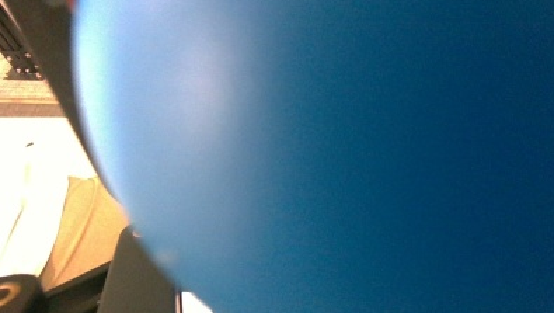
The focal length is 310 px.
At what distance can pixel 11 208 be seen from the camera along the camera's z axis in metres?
0.359

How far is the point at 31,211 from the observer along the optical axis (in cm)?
36.0

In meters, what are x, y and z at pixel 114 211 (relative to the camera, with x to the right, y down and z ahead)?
(-0.217, 0.073, 0.403)

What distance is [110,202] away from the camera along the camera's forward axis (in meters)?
0.405

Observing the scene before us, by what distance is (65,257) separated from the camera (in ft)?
1.218

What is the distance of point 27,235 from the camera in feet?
1.124

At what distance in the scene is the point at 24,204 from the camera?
365 mm

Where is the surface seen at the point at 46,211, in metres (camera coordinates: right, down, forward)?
(-0.280, 0.067, 0.366)

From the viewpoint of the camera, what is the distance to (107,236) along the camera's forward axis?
0.391 m

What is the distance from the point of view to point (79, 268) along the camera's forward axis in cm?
37.7

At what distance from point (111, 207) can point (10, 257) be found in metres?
0.112

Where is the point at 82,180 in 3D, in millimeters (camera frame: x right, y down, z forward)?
(-264, 32, 409)

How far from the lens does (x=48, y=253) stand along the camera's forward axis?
35.7 centimetres

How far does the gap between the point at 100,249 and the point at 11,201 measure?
0.117 m
